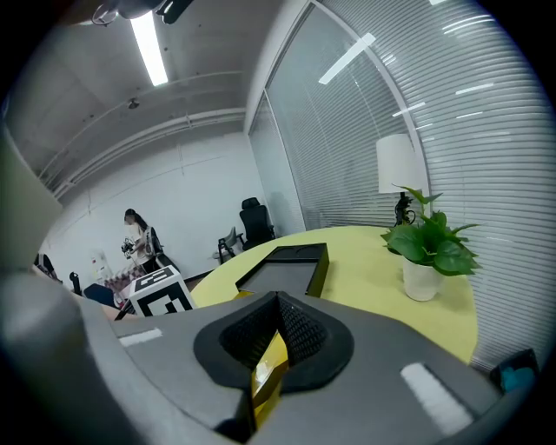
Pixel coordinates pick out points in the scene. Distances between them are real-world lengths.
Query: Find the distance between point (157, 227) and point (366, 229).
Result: around 3072 millimeters
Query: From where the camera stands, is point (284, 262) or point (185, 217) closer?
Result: point (284, 262)
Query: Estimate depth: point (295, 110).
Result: around 929 millimeters
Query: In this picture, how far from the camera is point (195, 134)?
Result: around 2020 millimeters
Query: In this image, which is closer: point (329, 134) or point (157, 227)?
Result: point (329, 134)
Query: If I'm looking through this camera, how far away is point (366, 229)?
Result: around 661 millimeters
